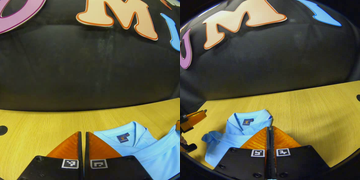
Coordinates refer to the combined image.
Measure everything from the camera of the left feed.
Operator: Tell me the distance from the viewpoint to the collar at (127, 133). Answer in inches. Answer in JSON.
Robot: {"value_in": 9.3}
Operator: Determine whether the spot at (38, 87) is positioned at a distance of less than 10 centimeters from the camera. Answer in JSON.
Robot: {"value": false}
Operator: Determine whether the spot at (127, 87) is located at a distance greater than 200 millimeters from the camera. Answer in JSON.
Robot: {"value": true}
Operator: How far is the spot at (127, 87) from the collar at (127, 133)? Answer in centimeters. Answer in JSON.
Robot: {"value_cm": 17.2}
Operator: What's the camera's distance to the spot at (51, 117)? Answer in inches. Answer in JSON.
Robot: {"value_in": 11.2}
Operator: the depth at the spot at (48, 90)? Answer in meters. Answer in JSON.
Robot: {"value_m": 0.269}
